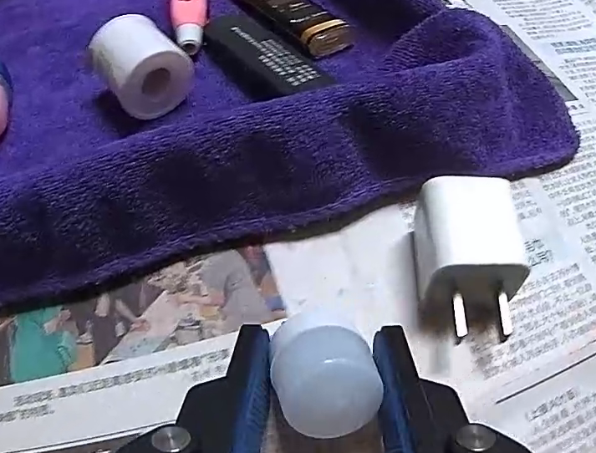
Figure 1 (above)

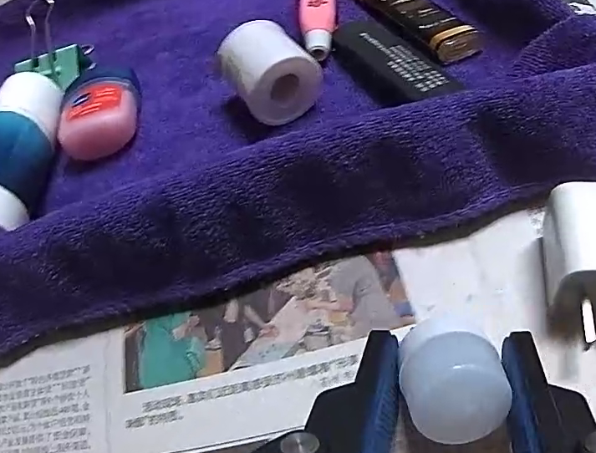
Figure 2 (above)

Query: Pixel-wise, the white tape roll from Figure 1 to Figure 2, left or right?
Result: right
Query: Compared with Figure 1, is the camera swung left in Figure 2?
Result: yes
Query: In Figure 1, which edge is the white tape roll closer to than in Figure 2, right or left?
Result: left
